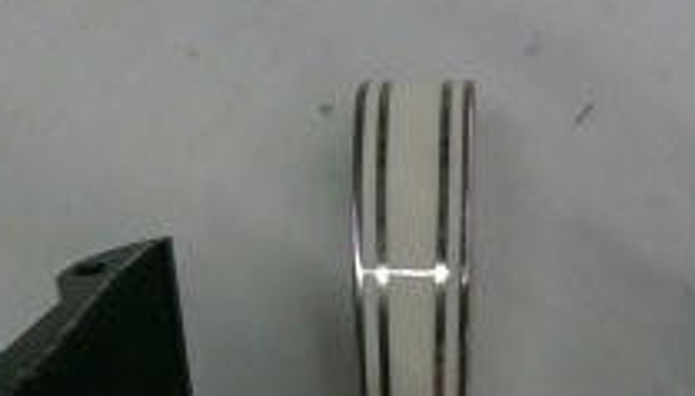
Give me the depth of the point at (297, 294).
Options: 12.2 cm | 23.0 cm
12.2 cm

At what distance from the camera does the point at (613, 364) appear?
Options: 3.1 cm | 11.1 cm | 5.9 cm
11.1 cm

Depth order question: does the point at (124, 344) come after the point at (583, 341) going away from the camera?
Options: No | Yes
No

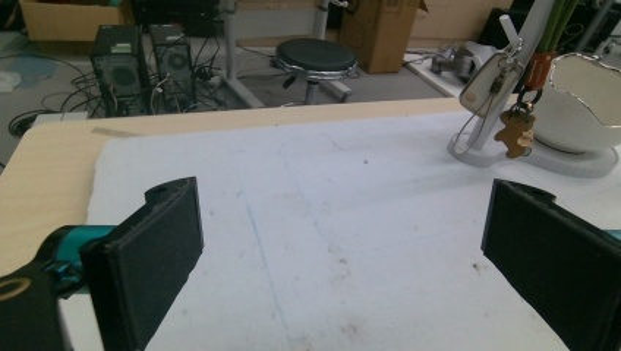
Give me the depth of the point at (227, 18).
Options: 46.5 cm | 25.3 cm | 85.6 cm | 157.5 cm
157.5 cm

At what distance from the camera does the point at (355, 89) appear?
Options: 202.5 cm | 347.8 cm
202.5 cm

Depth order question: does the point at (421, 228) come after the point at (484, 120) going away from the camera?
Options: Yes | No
No

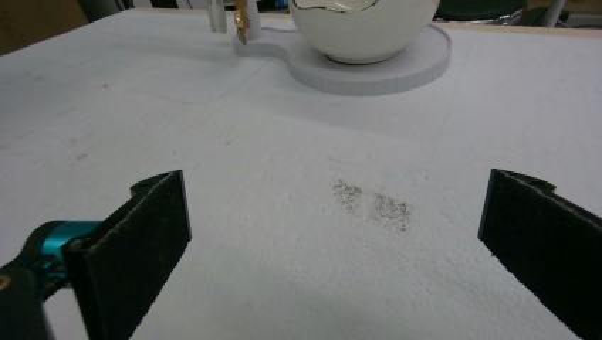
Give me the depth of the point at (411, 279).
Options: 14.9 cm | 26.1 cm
14.9 cm

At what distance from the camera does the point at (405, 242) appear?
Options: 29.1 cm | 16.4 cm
16.4 cm

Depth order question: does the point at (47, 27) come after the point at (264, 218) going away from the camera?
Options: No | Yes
Yes

